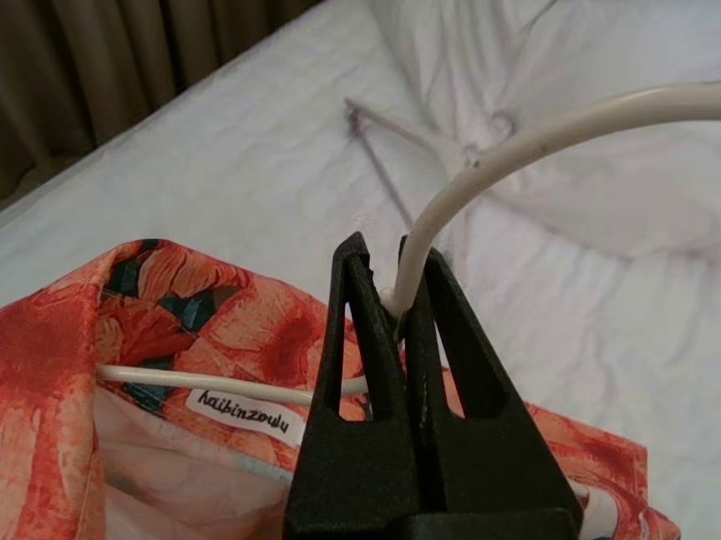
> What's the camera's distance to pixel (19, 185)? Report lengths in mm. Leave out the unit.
1557
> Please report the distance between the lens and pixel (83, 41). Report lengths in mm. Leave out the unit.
1413
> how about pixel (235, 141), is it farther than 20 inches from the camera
Yes
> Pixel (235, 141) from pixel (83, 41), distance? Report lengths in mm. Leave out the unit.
782
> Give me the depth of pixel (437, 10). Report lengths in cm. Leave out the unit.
99.4
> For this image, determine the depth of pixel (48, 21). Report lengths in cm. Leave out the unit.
140.4
